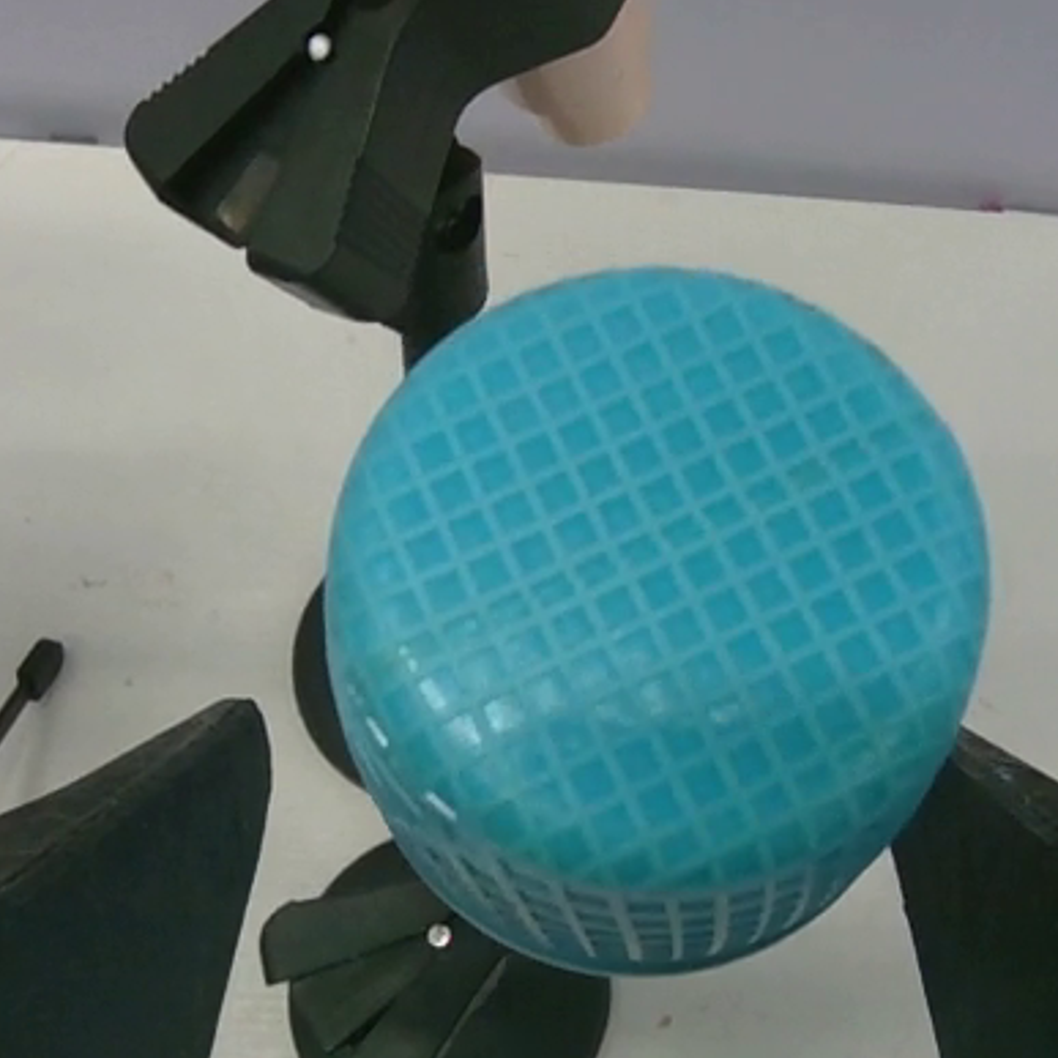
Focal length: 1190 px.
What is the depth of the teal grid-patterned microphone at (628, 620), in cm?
11.2
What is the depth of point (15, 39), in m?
0.484
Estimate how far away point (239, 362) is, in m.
0.491
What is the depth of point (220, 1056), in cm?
39.9
